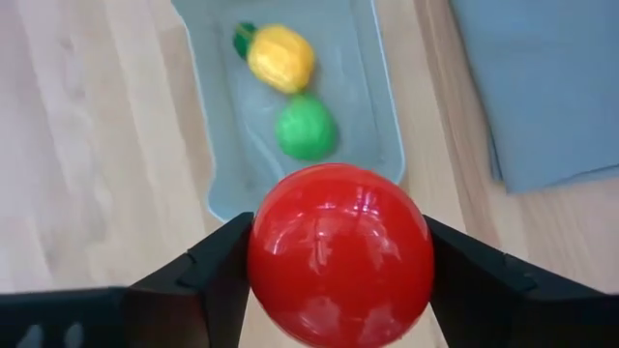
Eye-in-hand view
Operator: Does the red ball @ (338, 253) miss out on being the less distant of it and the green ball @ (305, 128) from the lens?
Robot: no
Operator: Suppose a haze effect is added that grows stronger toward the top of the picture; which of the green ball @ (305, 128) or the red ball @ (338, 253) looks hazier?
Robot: the green ball
